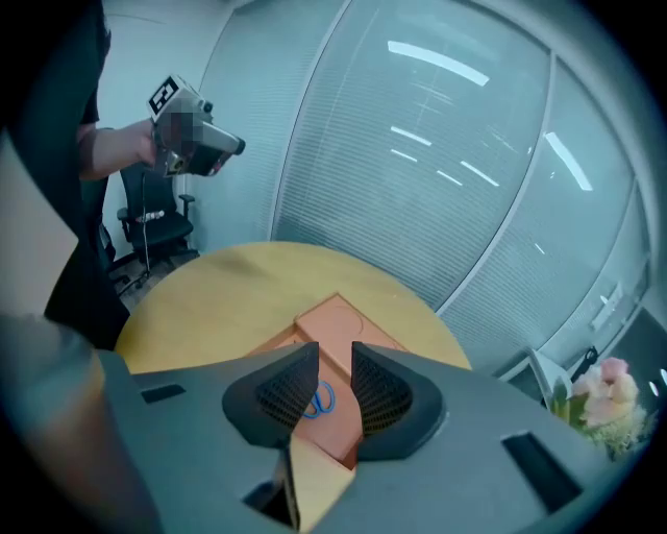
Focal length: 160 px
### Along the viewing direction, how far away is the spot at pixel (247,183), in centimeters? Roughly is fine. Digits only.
84

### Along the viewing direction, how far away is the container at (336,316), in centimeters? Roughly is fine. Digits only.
34

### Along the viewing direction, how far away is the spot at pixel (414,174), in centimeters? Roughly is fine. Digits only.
57

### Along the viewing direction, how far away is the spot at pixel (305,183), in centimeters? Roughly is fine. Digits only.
74

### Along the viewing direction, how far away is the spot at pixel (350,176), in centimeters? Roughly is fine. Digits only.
66

